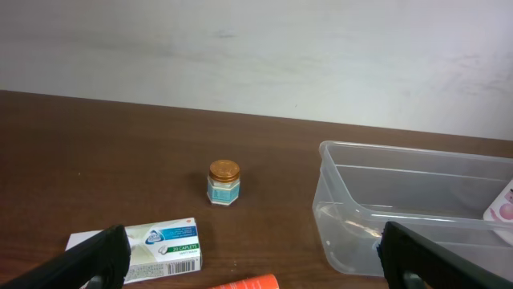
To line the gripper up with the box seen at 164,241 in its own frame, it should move 9.3 centimeters left and 12.9 centimeters down.
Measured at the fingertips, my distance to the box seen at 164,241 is 20.0 centimeters.
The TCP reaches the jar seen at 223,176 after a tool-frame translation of 4.3 centimeters left, 10.9 centimeters down and 20.9 centimeters forward.
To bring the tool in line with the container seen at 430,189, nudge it right.
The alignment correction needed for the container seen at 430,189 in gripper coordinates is 24.8 centimeters right and 14.8 centimeters down.
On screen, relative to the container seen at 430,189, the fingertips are lower.
